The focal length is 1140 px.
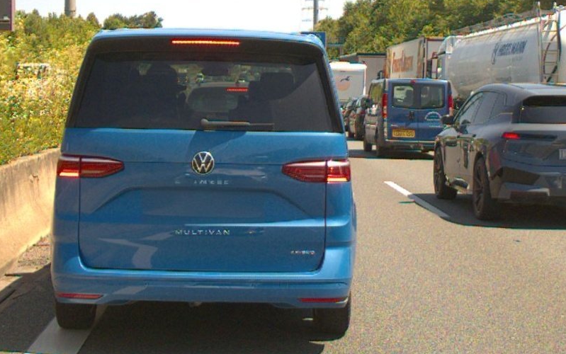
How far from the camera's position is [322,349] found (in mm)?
6704

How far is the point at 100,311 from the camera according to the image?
25.5ft

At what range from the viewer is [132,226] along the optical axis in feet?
21.8

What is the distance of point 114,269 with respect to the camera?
6.66 m

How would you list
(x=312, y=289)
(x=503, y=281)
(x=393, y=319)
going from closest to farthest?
(x=312, y=289), (x=393, y=319), (x=503, y=281)

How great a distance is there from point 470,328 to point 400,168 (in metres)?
16.8

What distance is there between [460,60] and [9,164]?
95.0 feet

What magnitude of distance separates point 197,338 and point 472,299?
2.76 meters

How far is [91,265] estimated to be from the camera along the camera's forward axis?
663 centimetres

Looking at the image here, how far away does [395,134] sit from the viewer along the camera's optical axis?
28.4 meters

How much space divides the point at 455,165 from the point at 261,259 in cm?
1021

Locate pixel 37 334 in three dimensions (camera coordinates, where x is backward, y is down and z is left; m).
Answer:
(-7.17, 0.93, 1.53)

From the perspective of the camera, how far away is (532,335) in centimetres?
746

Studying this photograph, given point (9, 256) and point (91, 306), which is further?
point (9, 256)

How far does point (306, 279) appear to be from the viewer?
21.8 feet

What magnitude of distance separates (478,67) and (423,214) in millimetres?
21771

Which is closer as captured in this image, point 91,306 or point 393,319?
point 91,306

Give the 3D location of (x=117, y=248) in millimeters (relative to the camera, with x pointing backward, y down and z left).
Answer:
(-6680, 398, 960)

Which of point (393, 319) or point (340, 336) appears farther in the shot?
point (393, 319)

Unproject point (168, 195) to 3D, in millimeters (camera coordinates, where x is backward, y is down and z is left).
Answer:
(-6663, 104, 663)

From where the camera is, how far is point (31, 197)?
1173cm

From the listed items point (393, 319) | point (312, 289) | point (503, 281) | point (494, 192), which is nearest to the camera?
point (312, 289)

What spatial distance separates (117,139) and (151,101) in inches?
12.4
